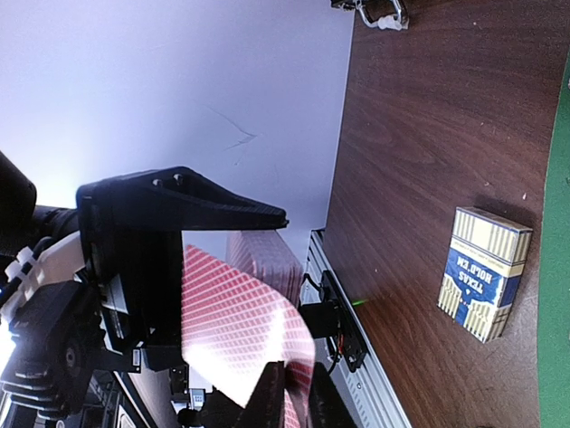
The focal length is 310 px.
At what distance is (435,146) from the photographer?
0.270 meters

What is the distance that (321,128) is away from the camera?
1.816 ft

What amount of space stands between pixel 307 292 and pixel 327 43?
51.9cm

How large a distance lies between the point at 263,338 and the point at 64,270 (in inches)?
4.10

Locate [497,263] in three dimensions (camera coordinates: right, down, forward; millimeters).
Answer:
(148, 35, 178)

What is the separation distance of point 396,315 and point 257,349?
0.296 m

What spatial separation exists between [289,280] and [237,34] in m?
0.486

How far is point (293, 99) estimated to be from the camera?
521mm

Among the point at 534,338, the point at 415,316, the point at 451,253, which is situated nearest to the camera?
the point at 534,338

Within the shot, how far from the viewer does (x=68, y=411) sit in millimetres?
70

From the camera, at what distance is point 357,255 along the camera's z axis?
1.495 ft

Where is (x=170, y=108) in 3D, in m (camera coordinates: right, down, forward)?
(-0.203, -0.187, 0.498)

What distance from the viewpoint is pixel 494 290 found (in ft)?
0.586

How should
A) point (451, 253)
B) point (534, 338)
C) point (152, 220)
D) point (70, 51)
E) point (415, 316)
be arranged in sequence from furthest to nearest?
point (70, 51) > point (415, 316) > point (451, 253) > point (534, 338) > point (152, 220)

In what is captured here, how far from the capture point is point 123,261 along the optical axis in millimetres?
136

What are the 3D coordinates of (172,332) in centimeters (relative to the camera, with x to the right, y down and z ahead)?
(-6.4, 6.7, 15.8)

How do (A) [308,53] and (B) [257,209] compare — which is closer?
(B) [257,209]

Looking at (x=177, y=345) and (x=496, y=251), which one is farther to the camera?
(x=496, y=251)

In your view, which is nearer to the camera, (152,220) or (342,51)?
(152,220)

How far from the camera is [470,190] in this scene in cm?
22.8

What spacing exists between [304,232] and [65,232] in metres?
0.547

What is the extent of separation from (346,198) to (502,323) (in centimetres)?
34.1

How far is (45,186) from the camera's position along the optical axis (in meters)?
0.513
